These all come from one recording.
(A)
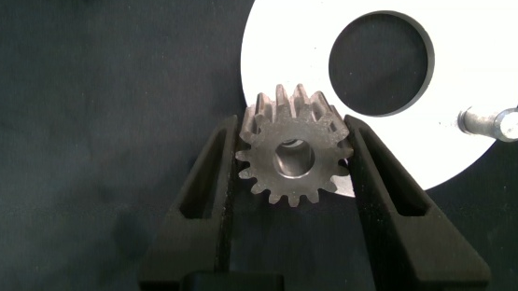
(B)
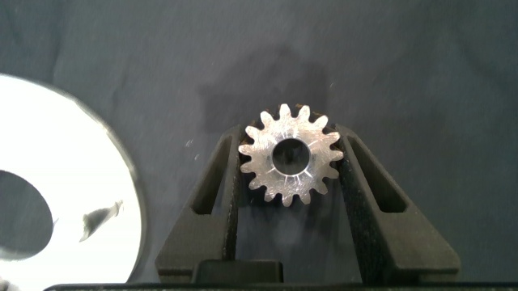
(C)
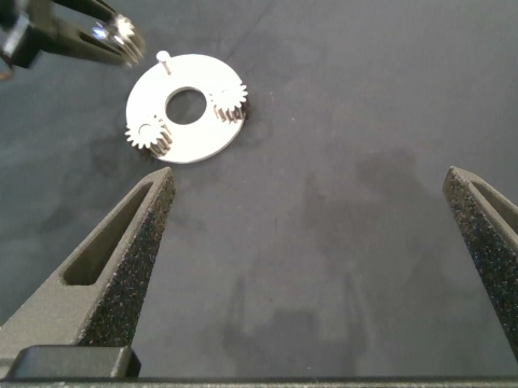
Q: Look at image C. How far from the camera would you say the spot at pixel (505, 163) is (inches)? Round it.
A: 14 inches
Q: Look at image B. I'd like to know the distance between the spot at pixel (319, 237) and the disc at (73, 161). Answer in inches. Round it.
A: 5 inches
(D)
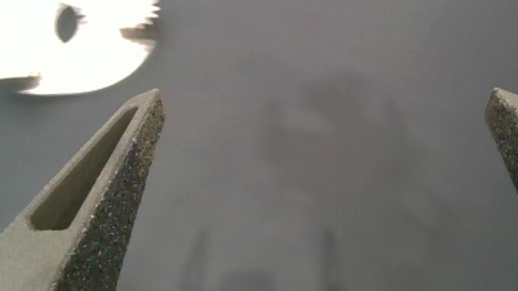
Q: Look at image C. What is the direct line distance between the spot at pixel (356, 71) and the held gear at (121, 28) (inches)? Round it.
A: 10 inches
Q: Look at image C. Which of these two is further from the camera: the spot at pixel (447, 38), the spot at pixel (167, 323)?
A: the spot at pixel (447, 38)
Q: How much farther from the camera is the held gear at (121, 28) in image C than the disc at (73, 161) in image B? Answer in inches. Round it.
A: 8 inches
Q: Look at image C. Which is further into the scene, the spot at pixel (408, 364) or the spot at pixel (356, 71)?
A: the spot at pixel (356, 71)
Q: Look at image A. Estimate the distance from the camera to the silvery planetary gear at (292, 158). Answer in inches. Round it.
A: 5 inches
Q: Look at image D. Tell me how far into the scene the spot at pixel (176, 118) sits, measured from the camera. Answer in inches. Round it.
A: 15 inches
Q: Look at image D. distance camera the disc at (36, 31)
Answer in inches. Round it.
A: 15 inches
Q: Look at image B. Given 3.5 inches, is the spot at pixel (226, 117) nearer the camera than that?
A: no
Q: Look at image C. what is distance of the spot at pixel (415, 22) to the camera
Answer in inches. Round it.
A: 16 inches
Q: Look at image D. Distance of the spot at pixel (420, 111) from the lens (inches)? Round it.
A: 15 inches
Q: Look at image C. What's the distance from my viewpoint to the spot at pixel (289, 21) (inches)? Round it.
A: 17 inches
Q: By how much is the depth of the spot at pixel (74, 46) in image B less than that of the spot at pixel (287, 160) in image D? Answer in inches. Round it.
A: 10 inches
